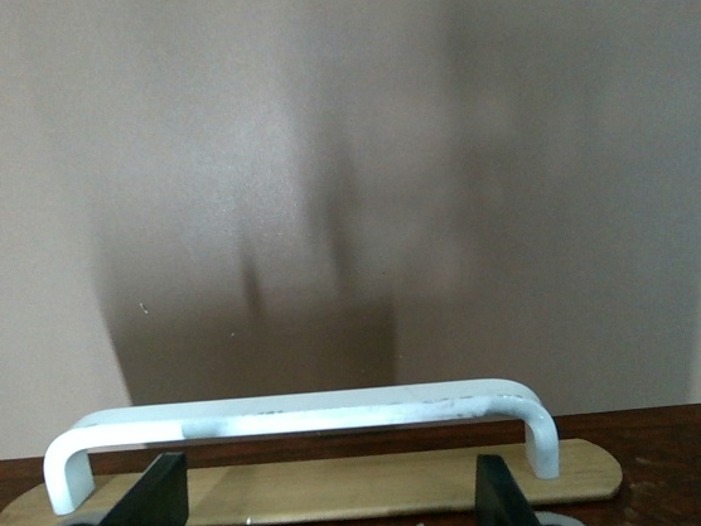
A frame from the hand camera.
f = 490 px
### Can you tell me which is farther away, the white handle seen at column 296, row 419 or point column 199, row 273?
point column 199, row 273

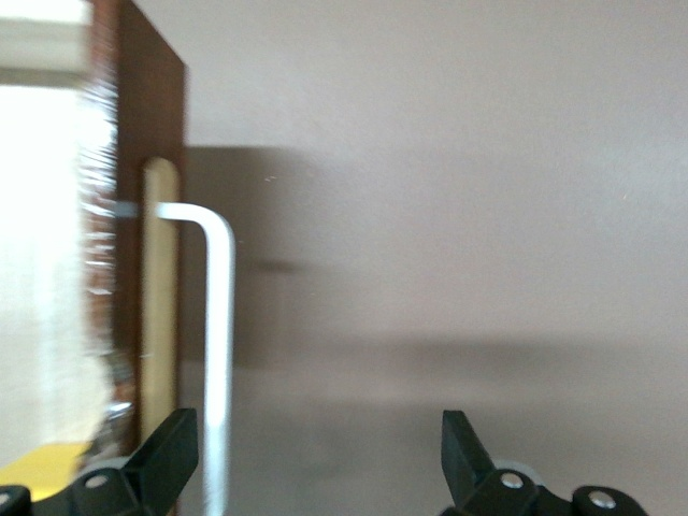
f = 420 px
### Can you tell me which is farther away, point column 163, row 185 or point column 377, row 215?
point column 377, row 215

